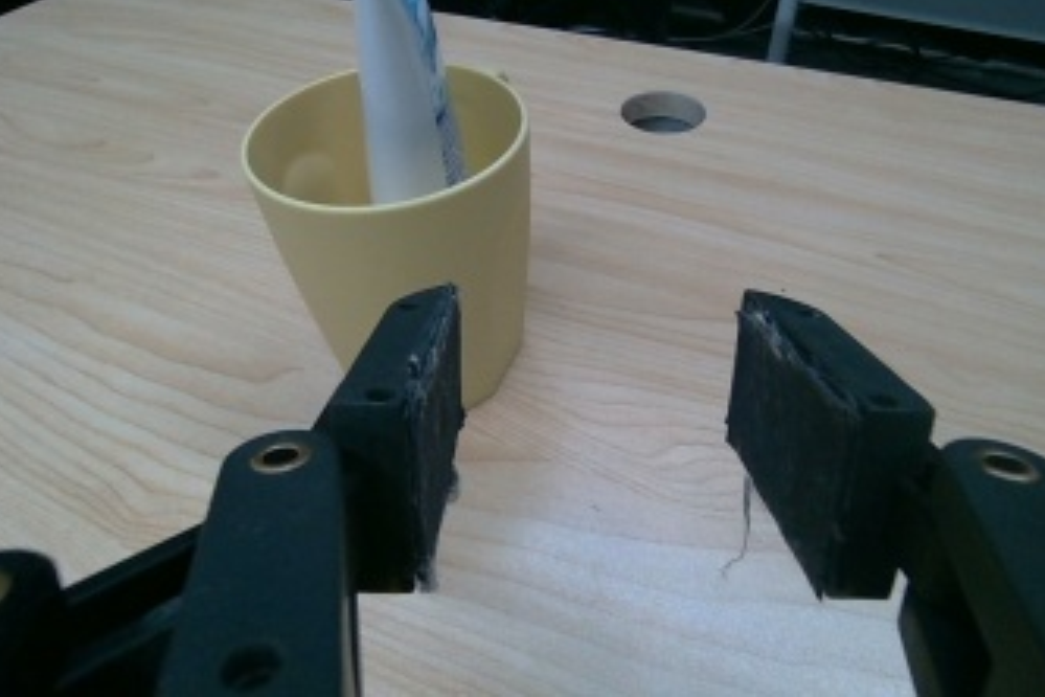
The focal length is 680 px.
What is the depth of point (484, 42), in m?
0.480
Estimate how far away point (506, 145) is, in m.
0.229
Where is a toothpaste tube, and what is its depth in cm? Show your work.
Position in the image: (415, 152)
Opposite edges: (359, 75), (443, 67)
Span in pixels = √((443 − 359)² + (75 − 67)²) = 84 px
Real span ≈ 2.3 cm
Distance from the camera = focal length × real span / span in pixels = 680 × 2.3 / 84 = 18.6 cm
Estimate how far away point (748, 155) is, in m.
0.366
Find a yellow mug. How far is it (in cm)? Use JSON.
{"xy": [365, 249], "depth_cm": 18.5}
